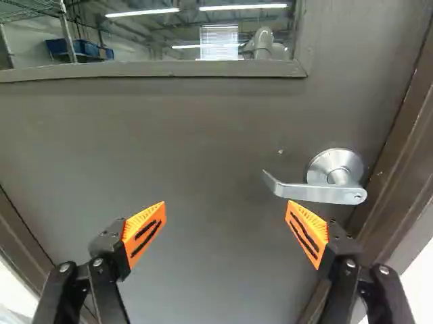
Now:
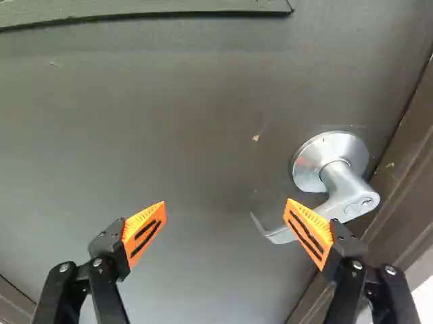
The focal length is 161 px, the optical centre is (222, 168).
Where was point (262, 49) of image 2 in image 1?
[287, 96]
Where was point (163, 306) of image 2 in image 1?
[189, 293]
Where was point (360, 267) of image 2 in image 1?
on the gripper
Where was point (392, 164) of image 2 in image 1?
[381, 172]
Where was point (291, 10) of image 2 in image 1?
[307, 75]
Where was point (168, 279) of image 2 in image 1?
[199, 266]
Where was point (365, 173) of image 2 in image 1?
[361, 179]
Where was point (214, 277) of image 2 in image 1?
[238, 265]
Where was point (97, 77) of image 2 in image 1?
[178, 110]
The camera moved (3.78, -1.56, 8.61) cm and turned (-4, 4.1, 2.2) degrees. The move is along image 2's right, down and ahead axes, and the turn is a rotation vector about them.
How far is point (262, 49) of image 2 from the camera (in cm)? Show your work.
Same point in image 1: (287, 96)
Lens distortion: small
Without the rotation = (287, 96) rotated by (4, -4.1, -2.2) degrees = (273, 82)
Parallax in y = 82 - 49 = 33 px
Pixels from centre = 82 - 168 = -86 px
Depth = (focal length × move down - pixels from centre × move ahead) / parallax = (161 × (-1.56) - (-86) × 8.61) / 33 = (-251.16 - (-740.46)) / 33 = 489.3 / 33 = 14.8 cm
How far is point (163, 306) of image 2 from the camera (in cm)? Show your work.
Same point in image 1: (189, 293)
Lens distortion: small
Without the rotation = (189, 293) rotated by (4, -4.1, -2.2) degrees = (183, 279)
Parallax in y = 279 - 306 = -27 px
Pixels from centre = 279 - 168 = 111 px
Depth = (focal length × move down - pixels from centre × move ahead) / parallax = (161 × (-1.56) - 111 × 8.61) / (-27) = (-251.16 - 955.71) / (-27) = -1206.87 / (-27) = 44.7 cm
